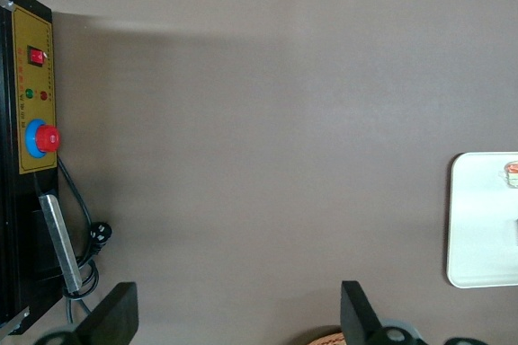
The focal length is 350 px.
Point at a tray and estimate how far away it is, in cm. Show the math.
Position in the image: (488, 256)
Opposite edges: (506, 153), (506, 285)
Apparent span = 285 - 153 = 132 px
True span ~ 26.0 cm
Depth = focal length * true span / apparent span = 350 * 26.0 / 132 = 68.9 cm
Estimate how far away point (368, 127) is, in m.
0.611
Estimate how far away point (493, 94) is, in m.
0.630
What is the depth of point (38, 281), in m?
0.488
